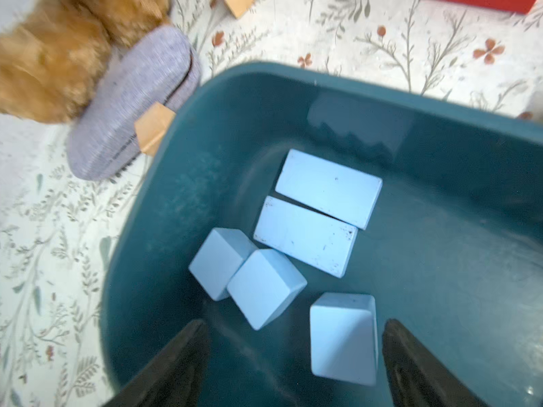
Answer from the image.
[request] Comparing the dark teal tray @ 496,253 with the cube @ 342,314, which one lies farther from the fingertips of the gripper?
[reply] the dark teal tray
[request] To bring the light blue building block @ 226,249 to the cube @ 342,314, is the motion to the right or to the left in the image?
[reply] right
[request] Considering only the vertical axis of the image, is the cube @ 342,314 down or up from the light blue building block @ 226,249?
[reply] down
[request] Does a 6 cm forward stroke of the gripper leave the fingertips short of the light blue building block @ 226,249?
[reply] nope
